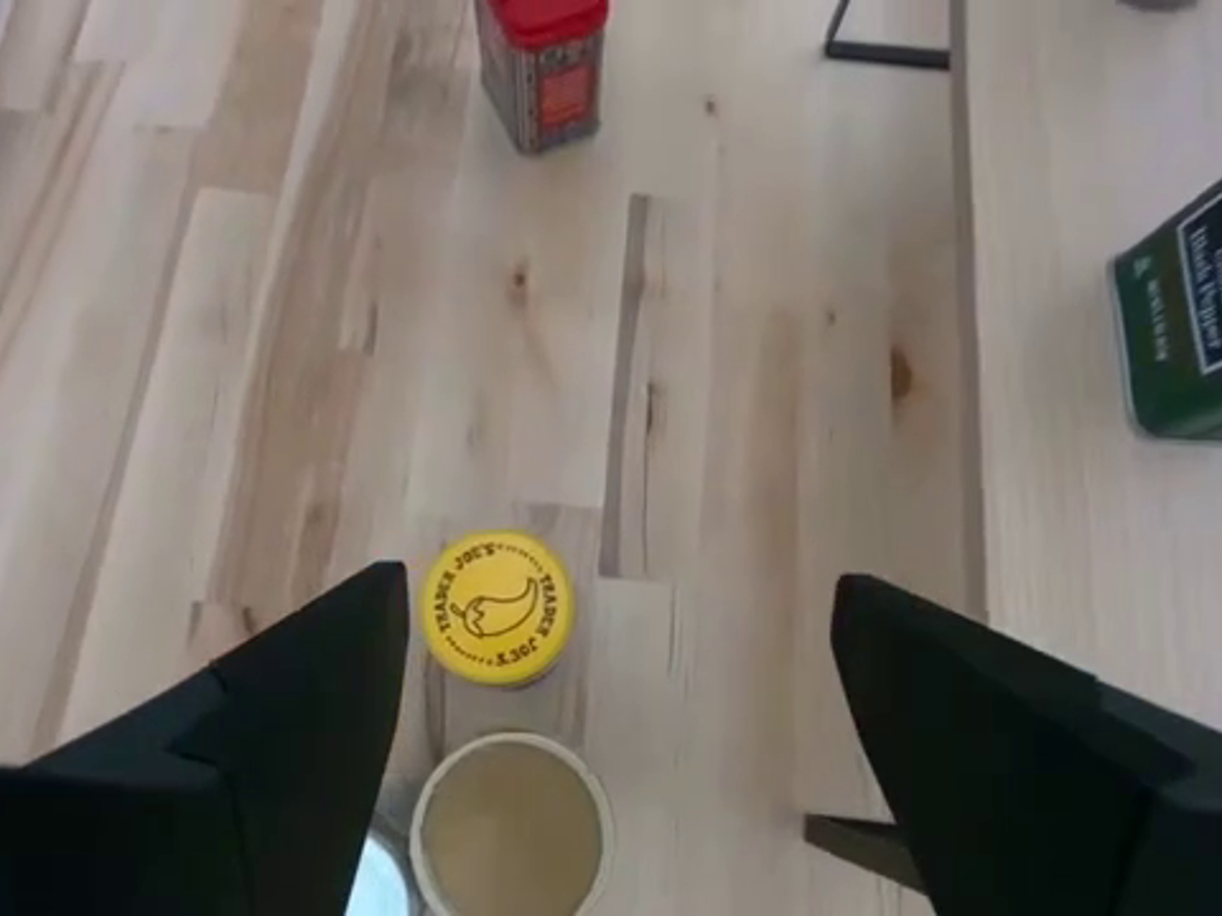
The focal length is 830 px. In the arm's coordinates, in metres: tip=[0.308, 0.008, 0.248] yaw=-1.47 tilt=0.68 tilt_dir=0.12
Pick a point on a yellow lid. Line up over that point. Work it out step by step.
Yellow lid: at (497, 596)
Spot straight below the gripper: (587, 698)
Offset right in the image ≈ -0.030 m
Offset up in the image ≈ 0.026 m
Image right, in the arm's axes = (cos(yaw), sin(yaw)) = (cos(-1.47), sin(-1.47)) = (0.101, -0.995)
Image up, in the arm's axes = (-sin(yaw), cos(yaw)) = (0.995, 0.101)
Move = offset right · image right + offset up · image up = -0.030 · (0.101, -0.995) + 0.026 · (0.995, 0.101) = (0.023, 0.032) m
New position = tip + move = (0.308, 0.008) + (0.023, 0.032) = (0.331, 0.040) m
Length of the move = √(0.023² + 0.032²) = 0.039 m
Already lined up (within 0.02 m)? 0.039 ≥ 0.02, so no
